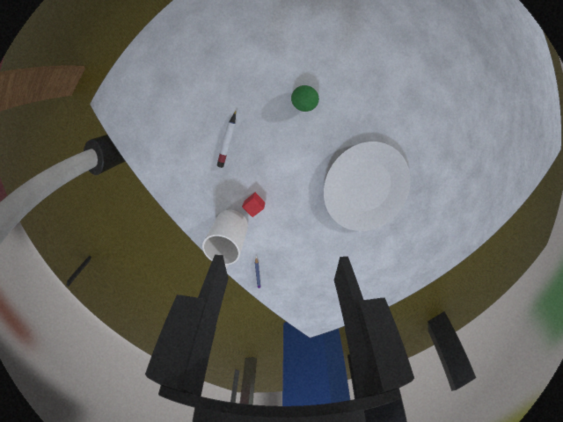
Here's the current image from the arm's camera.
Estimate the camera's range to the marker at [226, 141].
That's 30.8 cm.
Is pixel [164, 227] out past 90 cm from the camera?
yes
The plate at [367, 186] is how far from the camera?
Its depth is about 35.1 cm.
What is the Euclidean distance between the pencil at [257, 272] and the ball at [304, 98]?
Around 38.0 cm.
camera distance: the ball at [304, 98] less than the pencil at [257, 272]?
yes
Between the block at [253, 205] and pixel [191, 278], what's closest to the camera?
Looks like the block at [253, 205].
